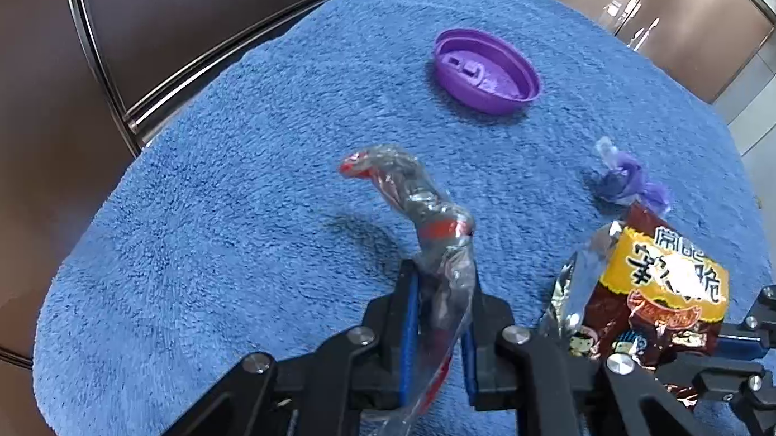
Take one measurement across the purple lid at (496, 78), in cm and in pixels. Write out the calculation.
Physical size ≈ 8.5 cm
Edge pixels: (435, 48), (535, 98)
Apparent size = √((535 − 435)² + (98 − 48)²) = 112 px
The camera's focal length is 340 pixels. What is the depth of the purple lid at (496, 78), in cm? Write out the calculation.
Distance from the camera = focal length × physical size / apparent size = 340 × 8.5 / 112 = 25.8 cm
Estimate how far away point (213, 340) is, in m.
0.111
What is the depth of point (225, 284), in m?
0.126
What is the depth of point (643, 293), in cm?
11.4
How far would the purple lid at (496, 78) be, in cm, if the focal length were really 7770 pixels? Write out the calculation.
Distance from the camera = focal length × physical size / apparent size = 7770 × 8.5 / 112 = 589.7 cm
